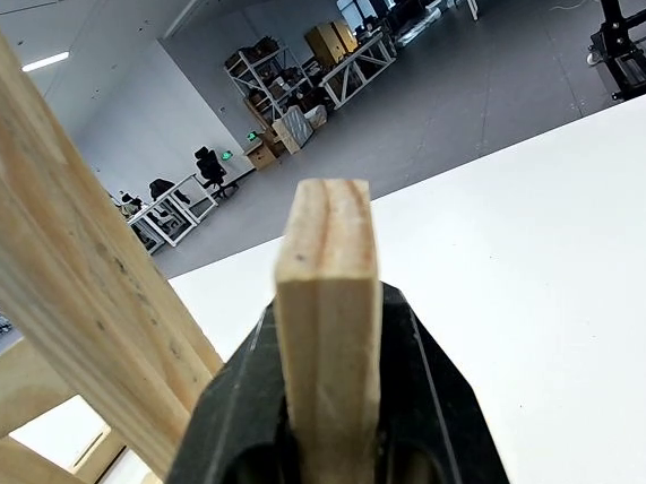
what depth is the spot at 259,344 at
~2.7 inches

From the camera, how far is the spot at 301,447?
~2.2 inches

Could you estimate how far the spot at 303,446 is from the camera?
~2.2 inches

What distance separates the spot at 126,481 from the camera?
~9.6 inches

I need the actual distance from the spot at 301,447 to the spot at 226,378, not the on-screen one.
~0.7 inches

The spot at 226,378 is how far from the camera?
~2.5 inches

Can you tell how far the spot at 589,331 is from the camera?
~5.9 inches

